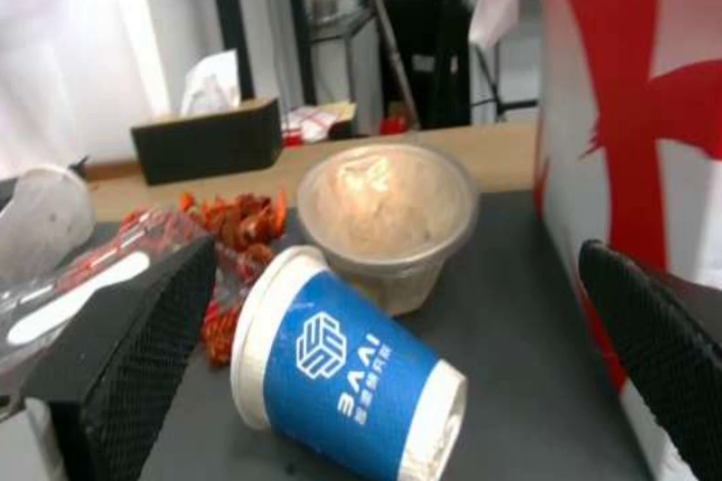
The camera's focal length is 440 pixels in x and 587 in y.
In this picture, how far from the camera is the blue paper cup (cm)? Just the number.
23.4
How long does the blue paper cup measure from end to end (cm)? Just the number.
13.5
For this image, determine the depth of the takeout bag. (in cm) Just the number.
17.4
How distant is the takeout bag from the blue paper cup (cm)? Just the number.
17.6
